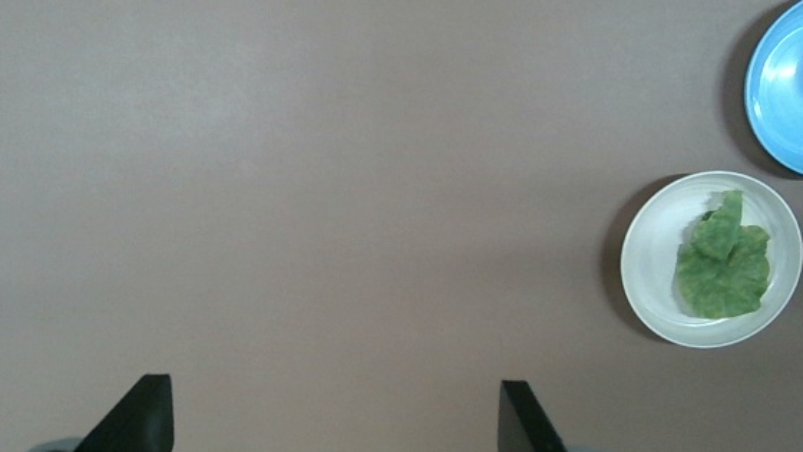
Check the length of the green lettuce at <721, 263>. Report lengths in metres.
Around 0.135 meters.
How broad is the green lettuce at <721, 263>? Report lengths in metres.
Around 0.094 meters.
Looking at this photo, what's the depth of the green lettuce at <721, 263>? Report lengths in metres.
Around 0.615 meters.
